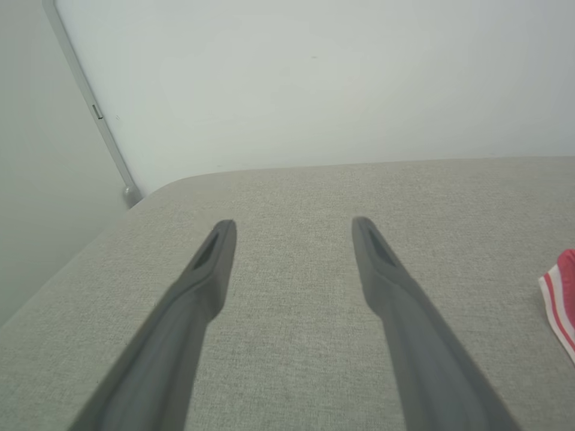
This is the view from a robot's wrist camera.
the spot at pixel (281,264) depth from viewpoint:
29cm
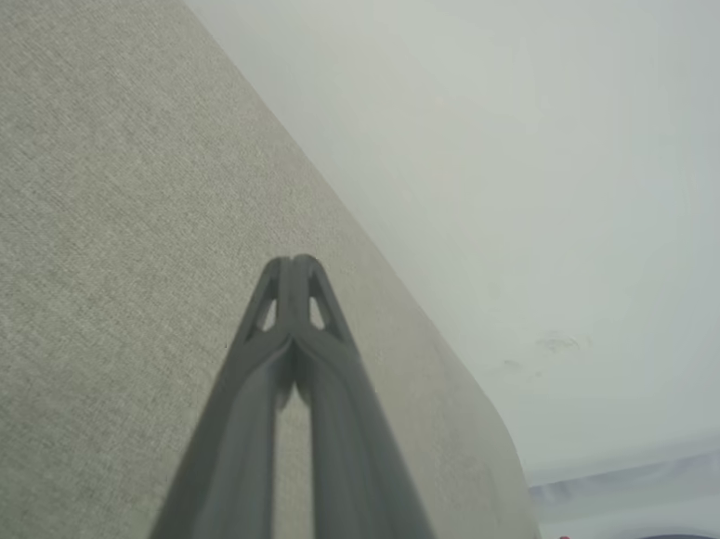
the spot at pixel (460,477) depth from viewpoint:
42cm
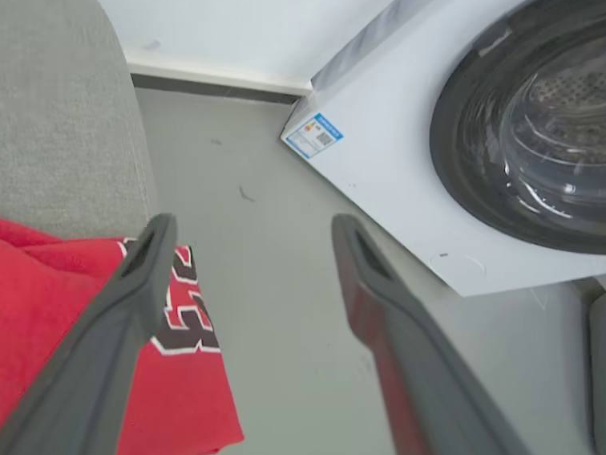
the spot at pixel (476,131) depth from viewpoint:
64cm
